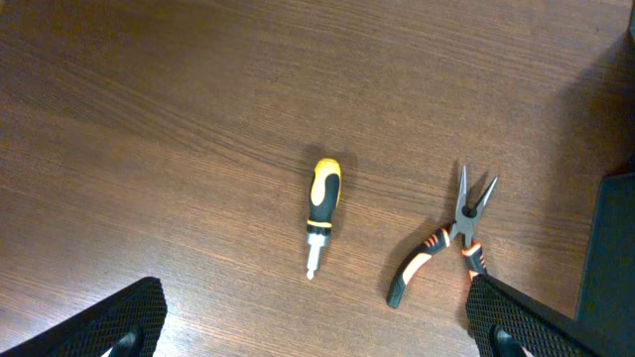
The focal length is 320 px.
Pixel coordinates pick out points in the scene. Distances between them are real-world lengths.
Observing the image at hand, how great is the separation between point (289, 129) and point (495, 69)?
0.232m

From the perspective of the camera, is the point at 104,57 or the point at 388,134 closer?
the point at 388,134

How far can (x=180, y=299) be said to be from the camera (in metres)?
0.336

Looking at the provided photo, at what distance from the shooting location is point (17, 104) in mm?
379

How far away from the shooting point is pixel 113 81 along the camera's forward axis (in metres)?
0.374

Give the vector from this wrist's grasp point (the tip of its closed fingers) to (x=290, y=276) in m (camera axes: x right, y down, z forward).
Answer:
(-0.028, 0.066, 0.236)

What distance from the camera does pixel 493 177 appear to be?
0.331 meters

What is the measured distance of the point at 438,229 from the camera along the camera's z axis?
1.048 feet

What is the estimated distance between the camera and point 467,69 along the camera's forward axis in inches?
13.68

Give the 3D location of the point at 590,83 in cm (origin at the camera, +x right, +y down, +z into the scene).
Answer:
(28.8, -10.1, 33.6)

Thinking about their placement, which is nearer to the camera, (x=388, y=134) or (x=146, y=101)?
(x=388, y=134)

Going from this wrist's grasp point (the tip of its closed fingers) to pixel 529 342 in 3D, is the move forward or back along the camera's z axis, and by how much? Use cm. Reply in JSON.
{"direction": "back", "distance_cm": 2.5}

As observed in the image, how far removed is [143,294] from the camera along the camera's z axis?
8.4 cm

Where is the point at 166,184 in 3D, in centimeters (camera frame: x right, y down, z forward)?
(-16.7, 0.6, 35.4)

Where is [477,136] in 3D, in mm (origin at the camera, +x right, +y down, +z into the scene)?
(168, -45, 337)

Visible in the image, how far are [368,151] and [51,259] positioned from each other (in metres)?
0.368

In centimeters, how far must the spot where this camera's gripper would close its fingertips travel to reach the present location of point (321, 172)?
22.2

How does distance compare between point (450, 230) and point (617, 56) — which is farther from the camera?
point (617, 56)

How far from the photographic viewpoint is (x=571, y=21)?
34.7 cm

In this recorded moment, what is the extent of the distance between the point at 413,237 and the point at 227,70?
274mm

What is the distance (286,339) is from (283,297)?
42mm

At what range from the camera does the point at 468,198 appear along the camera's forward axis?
32.9 cm

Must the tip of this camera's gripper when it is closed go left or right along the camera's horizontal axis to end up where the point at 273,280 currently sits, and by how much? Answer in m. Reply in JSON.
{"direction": "left", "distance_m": 0.045}

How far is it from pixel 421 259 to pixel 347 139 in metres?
0.142

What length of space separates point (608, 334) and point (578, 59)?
272 mm
